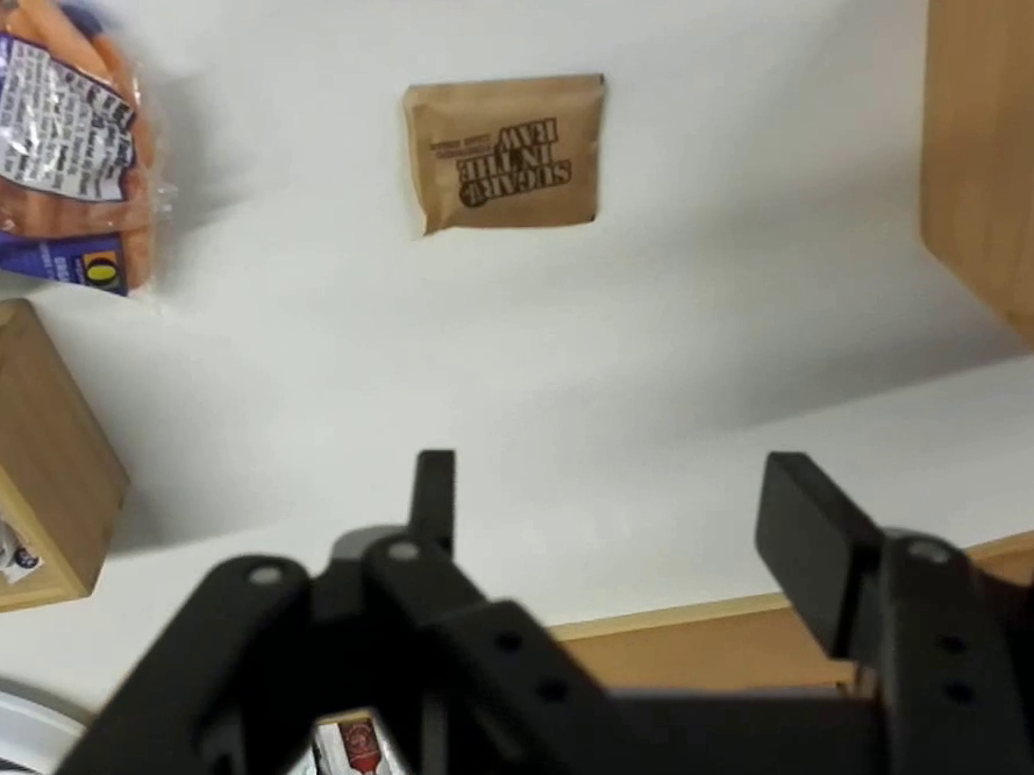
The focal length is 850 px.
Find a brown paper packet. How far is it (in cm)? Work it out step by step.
Location: (507, 153)
Opposite edges: (408, 161), (599, 148)
Span in pixels = √((599 - 408)² + (161 - 148)²) = 191 px
Actual span ≈ 6.4 cm
Distance from the camera = focal length × actual span / span in pixels = 850 × 6.4 / 191 = 28.5 cm
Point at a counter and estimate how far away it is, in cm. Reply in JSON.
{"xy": [283, 371], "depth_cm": 34.1}
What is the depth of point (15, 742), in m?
0.424
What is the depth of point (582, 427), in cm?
35.9
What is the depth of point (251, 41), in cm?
27.2
